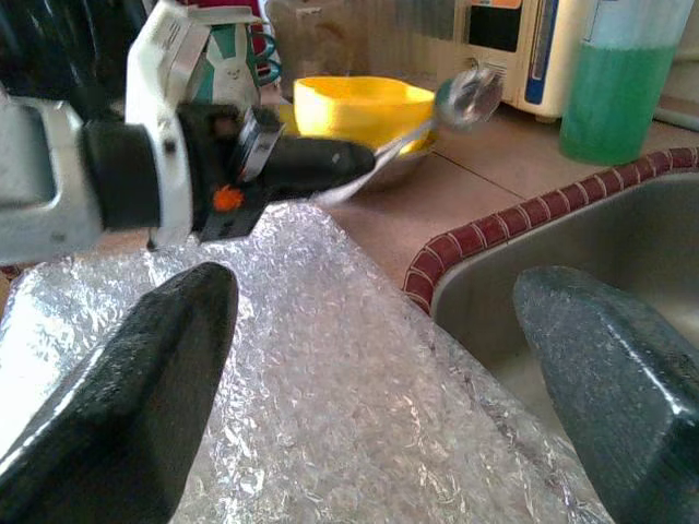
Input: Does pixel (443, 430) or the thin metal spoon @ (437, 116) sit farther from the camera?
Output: thin metal spoon @ (437, 116)
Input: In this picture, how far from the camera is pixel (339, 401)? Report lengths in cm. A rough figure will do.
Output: 15
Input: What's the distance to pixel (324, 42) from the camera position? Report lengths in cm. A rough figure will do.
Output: 42
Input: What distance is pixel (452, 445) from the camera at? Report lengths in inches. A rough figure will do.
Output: 5
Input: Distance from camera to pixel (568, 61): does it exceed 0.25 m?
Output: Yes
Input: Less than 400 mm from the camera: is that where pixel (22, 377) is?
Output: Yes
